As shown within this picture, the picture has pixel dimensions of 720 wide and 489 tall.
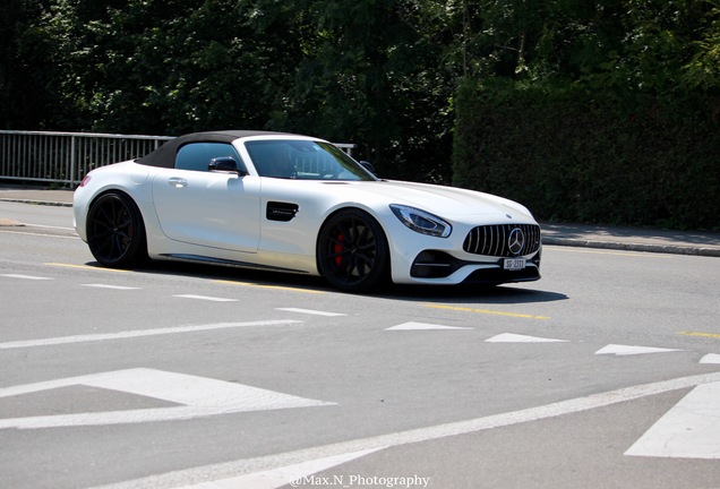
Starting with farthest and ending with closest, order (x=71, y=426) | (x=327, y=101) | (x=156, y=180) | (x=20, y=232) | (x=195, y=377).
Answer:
(x=327, y=101), (x=20, y=232), (x=156, y=180), (x=195, y=377), (x=71, y=426)

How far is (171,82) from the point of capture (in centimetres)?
3288

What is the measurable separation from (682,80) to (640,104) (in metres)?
1.12

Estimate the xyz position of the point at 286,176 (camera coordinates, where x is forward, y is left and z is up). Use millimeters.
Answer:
(12133, 685, 642)

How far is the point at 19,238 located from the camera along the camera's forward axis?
54.5ft

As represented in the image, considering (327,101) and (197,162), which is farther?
(327,101)

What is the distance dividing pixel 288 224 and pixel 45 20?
86.8 ft

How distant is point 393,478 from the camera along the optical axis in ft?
16.8

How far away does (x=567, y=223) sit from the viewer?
2306 centimetres

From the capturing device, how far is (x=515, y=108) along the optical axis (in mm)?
24344

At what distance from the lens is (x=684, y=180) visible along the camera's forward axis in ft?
73.0

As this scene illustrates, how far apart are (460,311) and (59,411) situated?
4693mm

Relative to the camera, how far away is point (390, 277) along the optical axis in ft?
36.7

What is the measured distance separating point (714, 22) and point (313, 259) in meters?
12.9

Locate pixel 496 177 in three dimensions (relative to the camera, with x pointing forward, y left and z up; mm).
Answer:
(24594, -2593, 1281)

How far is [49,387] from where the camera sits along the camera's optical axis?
6805 millimetres

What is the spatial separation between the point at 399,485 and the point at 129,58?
29.9 meters

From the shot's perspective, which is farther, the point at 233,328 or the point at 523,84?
the point at 523,84

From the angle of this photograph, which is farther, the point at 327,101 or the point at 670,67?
the point at 327,101

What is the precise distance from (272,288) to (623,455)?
6450 millimetres

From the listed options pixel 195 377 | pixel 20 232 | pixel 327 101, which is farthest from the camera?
pixel 327 101

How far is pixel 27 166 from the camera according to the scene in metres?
29.8

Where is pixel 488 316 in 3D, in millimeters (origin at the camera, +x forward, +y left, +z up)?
(10102, -1003, -561)
